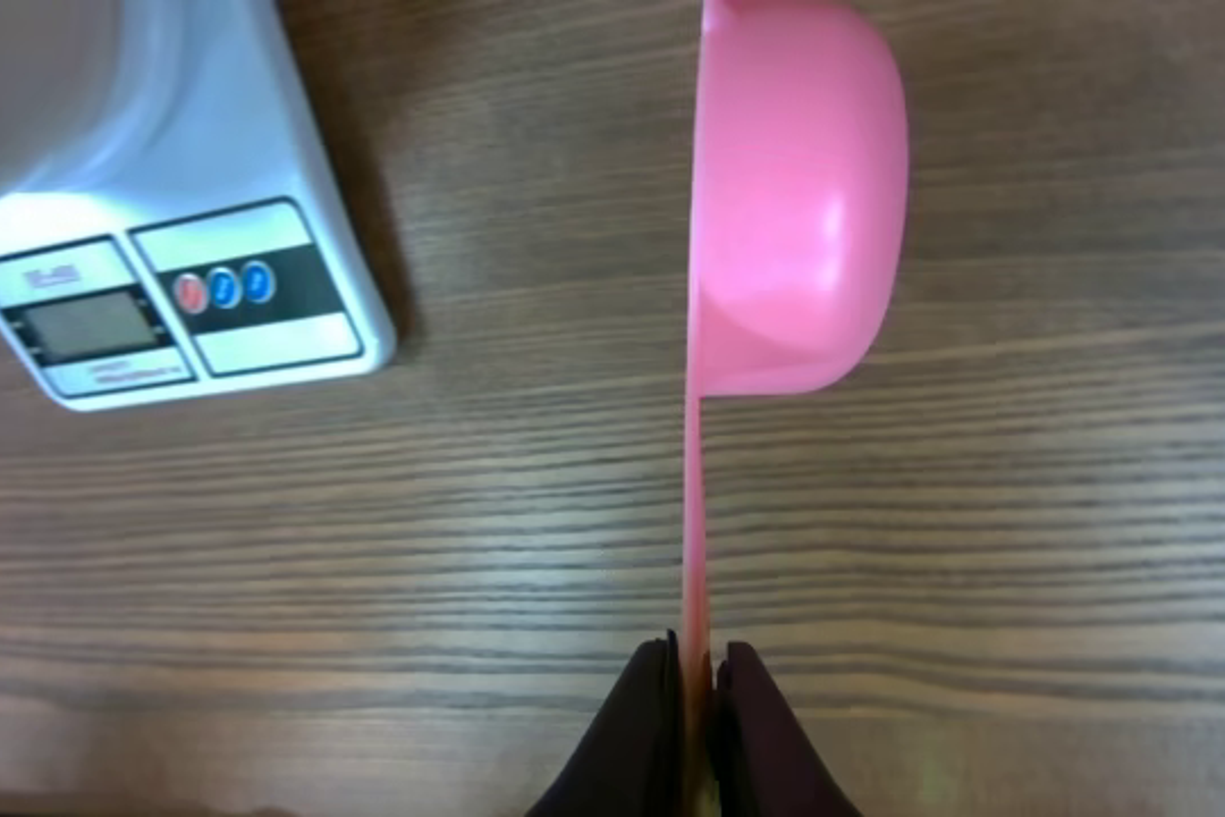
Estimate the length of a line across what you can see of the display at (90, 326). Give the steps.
True size ~ 2.2 cm
Edges: (85, 297), (96, 355)
Size in the image = sqrt((96 - 85)**2 + (355 - 297)**2) = 59 px
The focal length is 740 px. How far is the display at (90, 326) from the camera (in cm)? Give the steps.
Distance = focal length * true size / size in the image = 740 * 2.2 / 59 = 27.6 cm
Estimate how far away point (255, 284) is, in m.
0.24
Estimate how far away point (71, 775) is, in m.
0.41
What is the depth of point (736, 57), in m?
0.11
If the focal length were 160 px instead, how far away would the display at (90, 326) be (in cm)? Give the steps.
Distance = focal length * true size / size in the image = 160 * 2.2 / 59 = 6.0 cm
